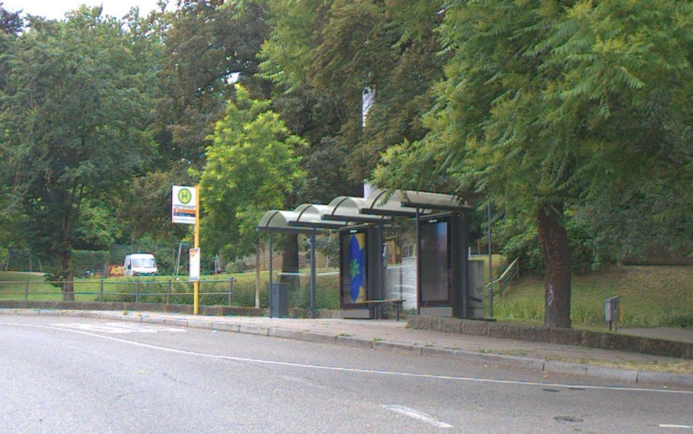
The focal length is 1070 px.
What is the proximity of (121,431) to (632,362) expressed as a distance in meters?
8.43

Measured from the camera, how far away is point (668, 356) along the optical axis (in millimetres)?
18059

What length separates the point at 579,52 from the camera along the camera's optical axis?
1157cm

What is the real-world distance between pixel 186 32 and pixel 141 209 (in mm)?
8004

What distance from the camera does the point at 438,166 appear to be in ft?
59.4

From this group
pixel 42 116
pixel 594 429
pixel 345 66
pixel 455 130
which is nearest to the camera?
pixel 594 429

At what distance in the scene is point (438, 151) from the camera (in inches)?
715

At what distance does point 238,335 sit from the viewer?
73.1 feet

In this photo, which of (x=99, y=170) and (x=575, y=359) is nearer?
(x=575, y=359)

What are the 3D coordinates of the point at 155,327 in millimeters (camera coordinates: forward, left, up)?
(24610, 4426, -2452)

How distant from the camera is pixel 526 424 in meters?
10.4

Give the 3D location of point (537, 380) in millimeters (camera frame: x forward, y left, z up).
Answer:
(14537, -2545, -2082)

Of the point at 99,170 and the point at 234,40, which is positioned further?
the point at 234,40

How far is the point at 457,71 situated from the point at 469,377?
5.58 meters

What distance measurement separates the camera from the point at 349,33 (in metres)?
21.5

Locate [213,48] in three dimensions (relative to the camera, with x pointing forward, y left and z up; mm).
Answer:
(46445, 5752, 6967)

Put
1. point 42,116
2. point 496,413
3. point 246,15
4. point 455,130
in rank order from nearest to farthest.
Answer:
point 496,413, point 246,15, point 455,130, point 42,116

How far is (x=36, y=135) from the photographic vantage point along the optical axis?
36340mm

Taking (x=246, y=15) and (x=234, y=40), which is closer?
(x=246, y=15)

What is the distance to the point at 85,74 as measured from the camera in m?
36.4

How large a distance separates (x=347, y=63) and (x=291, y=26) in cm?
665

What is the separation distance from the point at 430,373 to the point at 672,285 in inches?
1338

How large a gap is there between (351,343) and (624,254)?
22945 mm
